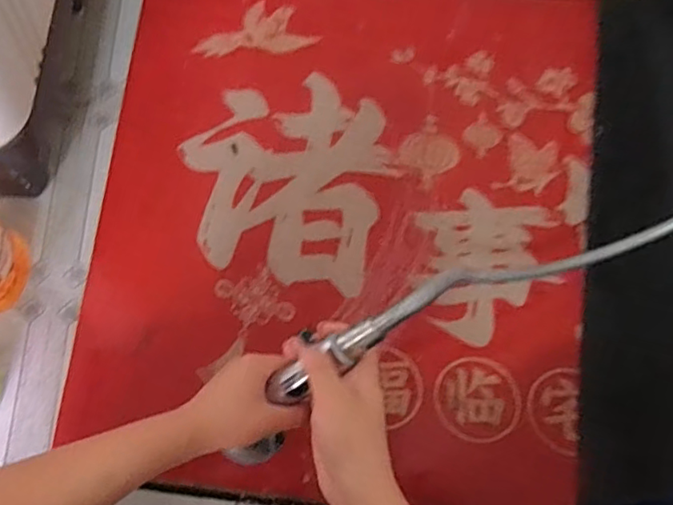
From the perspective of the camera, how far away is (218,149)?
2.769 feet

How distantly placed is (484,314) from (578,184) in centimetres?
24.4

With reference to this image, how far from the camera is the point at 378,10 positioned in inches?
38.75

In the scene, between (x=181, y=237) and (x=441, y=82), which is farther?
(x=441, y=82)

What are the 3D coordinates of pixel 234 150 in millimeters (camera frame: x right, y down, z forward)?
(-155, -148, 847)

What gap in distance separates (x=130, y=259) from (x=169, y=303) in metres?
0.085

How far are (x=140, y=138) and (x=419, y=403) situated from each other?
21.50 inches

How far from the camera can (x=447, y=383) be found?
2.542ft

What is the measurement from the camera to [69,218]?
2.533 feet

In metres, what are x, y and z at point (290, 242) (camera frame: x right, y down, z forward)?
(-0.070, -0.013, 0.813)

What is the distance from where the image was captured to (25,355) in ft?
2.266

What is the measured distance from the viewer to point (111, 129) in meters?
0.828

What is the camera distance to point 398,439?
0.738m

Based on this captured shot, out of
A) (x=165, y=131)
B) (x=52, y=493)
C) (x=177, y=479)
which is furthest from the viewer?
(x=165, y=131)

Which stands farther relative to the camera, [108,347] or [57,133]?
[57,133]

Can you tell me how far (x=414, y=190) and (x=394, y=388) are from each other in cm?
28.4

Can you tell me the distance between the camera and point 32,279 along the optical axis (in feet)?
2.383

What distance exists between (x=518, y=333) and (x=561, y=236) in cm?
14.8

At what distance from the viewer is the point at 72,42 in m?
0.870

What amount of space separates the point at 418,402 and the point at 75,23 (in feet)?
2.549

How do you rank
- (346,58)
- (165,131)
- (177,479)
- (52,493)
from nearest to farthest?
(52,493) < (177,479) < (165,131) < (346,58)

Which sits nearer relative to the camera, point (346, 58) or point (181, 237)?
point (181, 237)

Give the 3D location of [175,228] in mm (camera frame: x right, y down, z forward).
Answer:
(-230, -34, 787)
